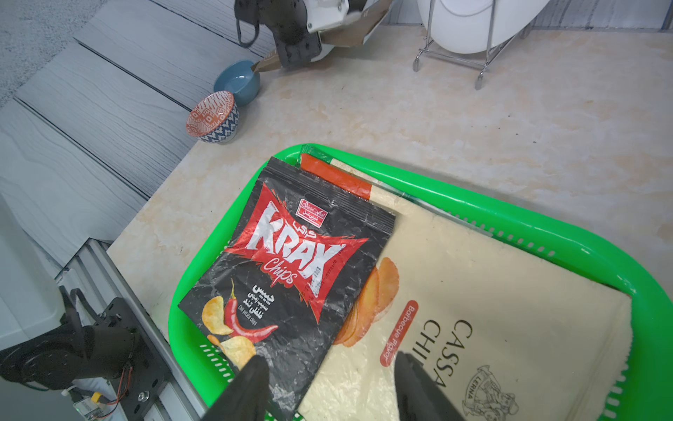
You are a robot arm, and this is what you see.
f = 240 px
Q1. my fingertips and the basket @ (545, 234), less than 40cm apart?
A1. yes

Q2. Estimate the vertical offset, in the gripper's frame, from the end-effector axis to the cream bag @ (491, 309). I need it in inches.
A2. down: 1.4in

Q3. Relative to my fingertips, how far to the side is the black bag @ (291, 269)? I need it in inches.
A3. left: 1.6in

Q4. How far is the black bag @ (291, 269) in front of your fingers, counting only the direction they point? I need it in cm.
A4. approximately 12.6cm

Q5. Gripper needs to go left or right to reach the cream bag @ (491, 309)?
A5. right

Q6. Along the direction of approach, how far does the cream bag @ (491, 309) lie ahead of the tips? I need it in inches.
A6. approximately 2.5in

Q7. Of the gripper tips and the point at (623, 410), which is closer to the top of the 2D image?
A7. the gripper tips

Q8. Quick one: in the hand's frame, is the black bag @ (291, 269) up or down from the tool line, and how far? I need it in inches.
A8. down: 2.1in

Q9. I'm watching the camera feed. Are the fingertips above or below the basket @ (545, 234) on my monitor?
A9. below

